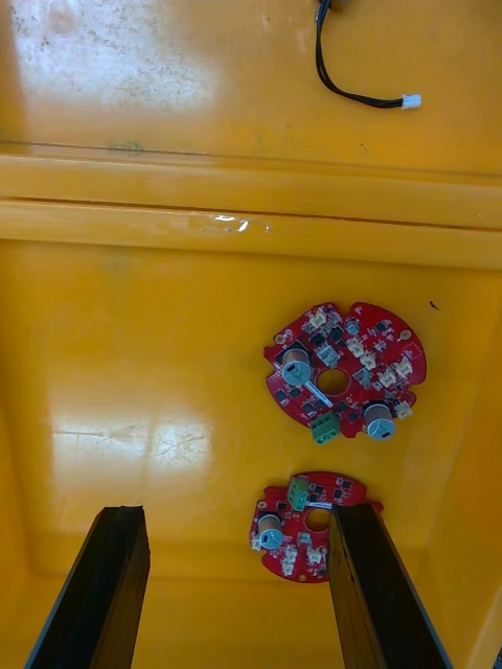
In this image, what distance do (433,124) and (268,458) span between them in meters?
0.217

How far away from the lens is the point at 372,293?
233 mm

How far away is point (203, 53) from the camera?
0.192m

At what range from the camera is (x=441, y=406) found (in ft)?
0.860

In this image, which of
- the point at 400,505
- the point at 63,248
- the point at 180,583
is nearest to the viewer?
the point at 63,248

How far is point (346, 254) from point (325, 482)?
18.1cm

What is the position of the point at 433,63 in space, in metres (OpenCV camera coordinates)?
(0.092, -0.124, 0.193)

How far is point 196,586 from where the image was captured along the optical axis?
31.6cm

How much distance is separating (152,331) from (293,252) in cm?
11.4

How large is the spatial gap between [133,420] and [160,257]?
0.110 metres

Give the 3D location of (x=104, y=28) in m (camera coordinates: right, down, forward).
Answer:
(-0.064, -0.137, 0.188)

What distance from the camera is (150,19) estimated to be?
187 millimetres

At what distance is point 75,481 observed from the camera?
0.936 feet

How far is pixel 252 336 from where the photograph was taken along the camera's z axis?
0.243m

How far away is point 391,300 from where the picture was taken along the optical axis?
235 millimetres

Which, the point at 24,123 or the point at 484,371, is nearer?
the point at 24,123

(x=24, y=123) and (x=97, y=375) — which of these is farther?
(x=97, y=375)

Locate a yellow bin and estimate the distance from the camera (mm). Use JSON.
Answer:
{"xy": [126, 366], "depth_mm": 251}
